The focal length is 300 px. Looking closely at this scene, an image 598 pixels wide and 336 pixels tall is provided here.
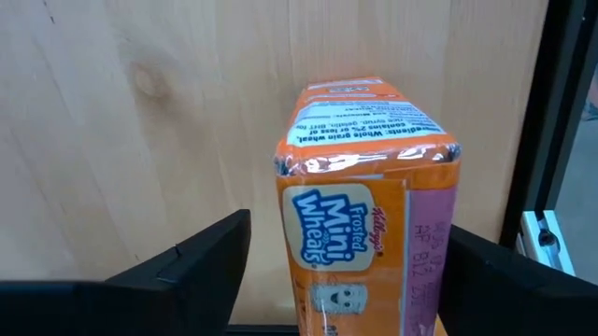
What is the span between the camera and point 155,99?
18.8 cm

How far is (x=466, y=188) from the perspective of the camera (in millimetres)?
198

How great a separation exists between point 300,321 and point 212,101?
14.3 cm

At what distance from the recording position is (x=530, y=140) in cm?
18.4

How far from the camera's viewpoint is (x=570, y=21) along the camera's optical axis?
0.155 metres

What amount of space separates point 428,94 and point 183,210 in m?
0.181

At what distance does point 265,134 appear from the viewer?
0.192m

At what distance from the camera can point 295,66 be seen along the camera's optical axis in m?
0.174

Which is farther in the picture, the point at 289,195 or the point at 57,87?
the point at 57,87

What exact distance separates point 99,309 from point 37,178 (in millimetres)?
244

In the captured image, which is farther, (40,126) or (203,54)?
(40,126)

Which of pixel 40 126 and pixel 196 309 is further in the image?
pixel 40 126

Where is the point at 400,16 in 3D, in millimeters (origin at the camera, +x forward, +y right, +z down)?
(161, 53, -83)

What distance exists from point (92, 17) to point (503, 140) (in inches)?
9.99

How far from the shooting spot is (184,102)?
18.7 centimetres

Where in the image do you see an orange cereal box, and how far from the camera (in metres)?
(364,188), 0.064 metres

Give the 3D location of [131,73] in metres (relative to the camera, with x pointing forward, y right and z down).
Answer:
(0.182, -0.104, -0.060)

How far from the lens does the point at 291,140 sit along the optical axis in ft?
0.235
